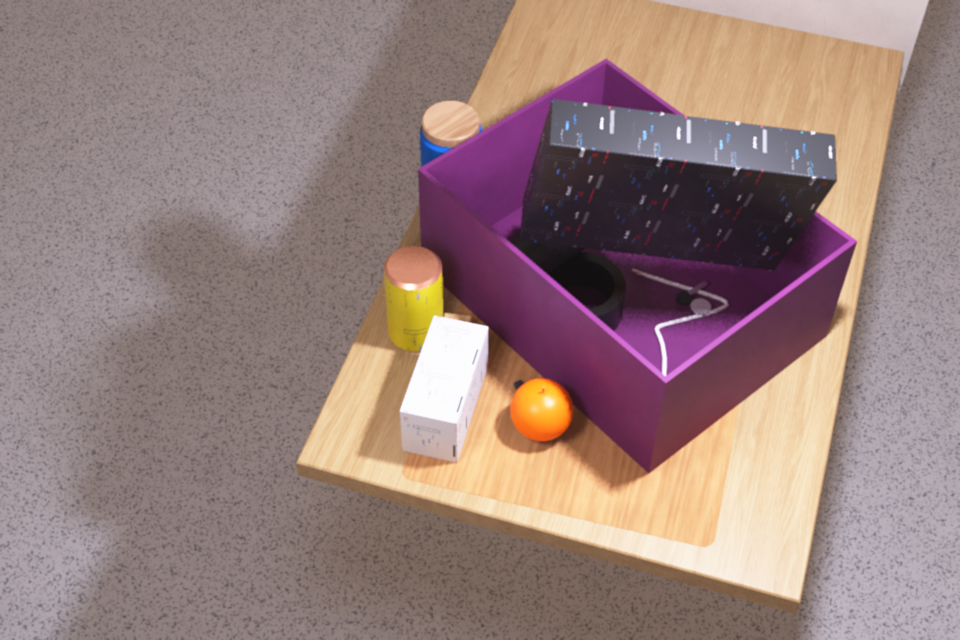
**Determine whether the coin near (700, 306) is located at a distance greater than 300 centimetres from the camera.**
no

**i need the depth for the point at (586, 51)
Tell me briefly.**
The depth is 199 centimetres.

**how far away is the point at (720, 198) from the camera in this shot
Tell me briefly.**
Roughly 143 centimetres.

**From this vantage point, how far off is the can near (412, 295)? Tell me briefly.**
About 156 centimetres.

